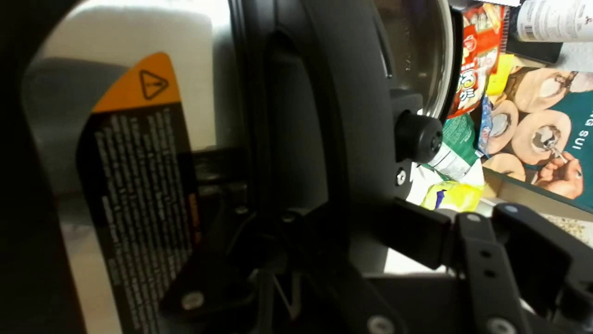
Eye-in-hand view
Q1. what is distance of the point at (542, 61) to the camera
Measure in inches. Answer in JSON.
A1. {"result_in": 25.6}

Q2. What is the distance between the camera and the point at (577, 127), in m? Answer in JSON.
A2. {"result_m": 0.568}

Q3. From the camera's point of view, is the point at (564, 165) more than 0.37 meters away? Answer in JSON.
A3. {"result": true}

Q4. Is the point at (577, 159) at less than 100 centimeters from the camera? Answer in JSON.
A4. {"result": true}

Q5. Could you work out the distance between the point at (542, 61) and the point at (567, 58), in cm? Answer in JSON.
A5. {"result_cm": 3.8}

